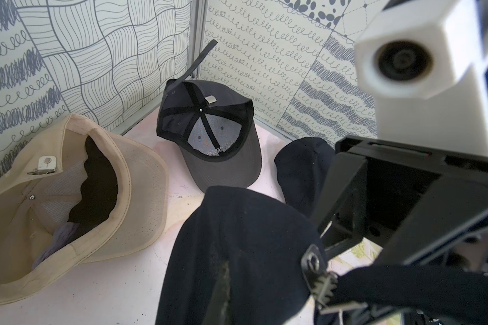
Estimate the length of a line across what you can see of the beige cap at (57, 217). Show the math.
Physical span ≈ 15.6 cm
Opposite edges: (27, 144), (77, 263)
Apparent span = √((77 − 27)² + (263 − 144)²) = 129 px
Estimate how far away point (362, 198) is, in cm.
13.1
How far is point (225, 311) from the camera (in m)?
0.064
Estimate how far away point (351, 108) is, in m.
0.524
